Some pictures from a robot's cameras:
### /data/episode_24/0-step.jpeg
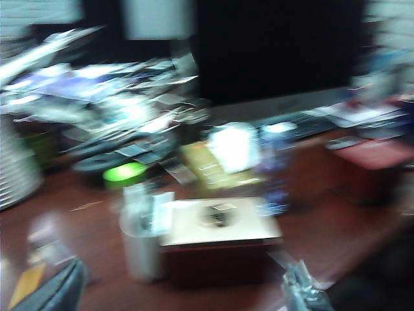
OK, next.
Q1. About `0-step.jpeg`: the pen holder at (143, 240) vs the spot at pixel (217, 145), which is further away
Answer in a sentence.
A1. Ranking the pen holder at (143, 240) and the spot at pixel (217, 145) by depth, the farther comes out as the spot at pixel (217, 145).

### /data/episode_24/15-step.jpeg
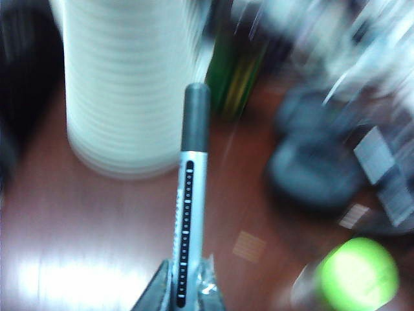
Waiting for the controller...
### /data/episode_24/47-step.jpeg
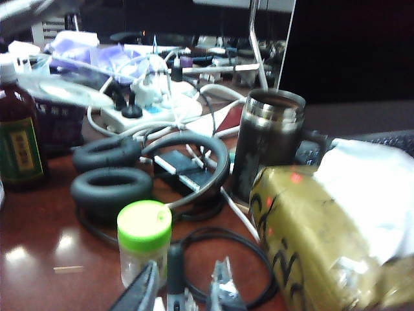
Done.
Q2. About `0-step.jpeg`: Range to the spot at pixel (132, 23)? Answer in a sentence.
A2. Along the camera's viewing axis, the spot at pixel (132, 23) is 107.9 centimeters out.

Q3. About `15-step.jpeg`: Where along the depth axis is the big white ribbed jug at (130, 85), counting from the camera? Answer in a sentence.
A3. The range from the camera to the big white ribbed jug at (130, 85) is 26.3 centimeters.

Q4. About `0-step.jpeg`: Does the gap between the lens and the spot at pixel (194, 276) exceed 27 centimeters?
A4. Yes.

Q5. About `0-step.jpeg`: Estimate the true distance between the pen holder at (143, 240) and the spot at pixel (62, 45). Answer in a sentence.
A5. The vector from the pen holder at (143, 240) to the spot at pixel (62, 45) has a length of 57.3 centimeters.

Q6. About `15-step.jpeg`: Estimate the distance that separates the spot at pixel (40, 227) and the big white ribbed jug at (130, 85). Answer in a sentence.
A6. The big white ribbed jug at (130, 85) lies at a distance from the spot at pixel (40, 227) of about 17.1 centimeters.

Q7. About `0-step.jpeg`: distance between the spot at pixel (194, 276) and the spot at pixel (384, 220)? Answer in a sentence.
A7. Measured point to point, the spot at pixel (194, 276) and the spot at pixel (384, 220) are 40.4 centimeters apart.

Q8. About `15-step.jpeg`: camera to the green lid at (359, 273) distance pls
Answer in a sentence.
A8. In camera coordinates, the green lid at (359, 273) has a depth of 23.4 centimeters.

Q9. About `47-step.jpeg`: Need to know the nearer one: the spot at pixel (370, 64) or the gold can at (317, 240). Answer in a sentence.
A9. Between the spot at pixel (370, 64) and the gold can at (317, 240), the one more in the foreground is the gold can at (317, 240).

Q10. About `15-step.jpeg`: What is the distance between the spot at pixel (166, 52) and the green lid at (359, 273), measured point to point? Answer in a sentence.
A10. The direct distance between the spot at pixel (166, 52) and the green lid at (359, 273) works out to 24.3 centimeters.

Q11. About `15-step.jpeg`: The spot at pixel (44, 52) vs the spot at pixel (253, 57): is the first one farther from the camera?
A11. Yes.

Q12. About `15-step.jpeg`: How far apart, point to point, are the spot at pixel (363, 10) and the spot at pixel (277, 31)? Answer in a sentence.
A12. The direct distance between the spot at pixel (363, 10) and the spot at pixel (277, 31) works out to 17.5 centimeters.

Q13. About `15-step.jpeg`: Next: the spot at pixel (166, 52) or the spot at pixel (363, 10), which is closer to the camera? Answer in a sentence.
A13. Of the spot at pixel (166, 52) and the spot at pixel (363, 10), the one in front from the camera's view is the spot at pixel (166, 52).

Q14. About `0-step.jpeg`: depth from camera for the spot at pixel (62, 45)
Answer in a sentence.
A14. Looking through the camera, the spot at pixel (62, 45) is about 73.1 centimeters away.

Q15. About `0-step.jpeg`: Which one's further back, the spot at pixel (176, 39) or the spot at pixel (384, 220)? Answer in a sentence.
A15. Comparing how far the spot at pixel (176, 39) and the spot at pixel (384, 220) are from the camera, the farther is the spot at pixel (176, 39).

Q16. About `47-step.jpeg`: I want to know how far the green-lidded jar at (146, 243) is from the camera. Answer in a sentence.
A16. The green-lidded jar at (146, 243) lies at roughly 26.5 centimeters from the camera.

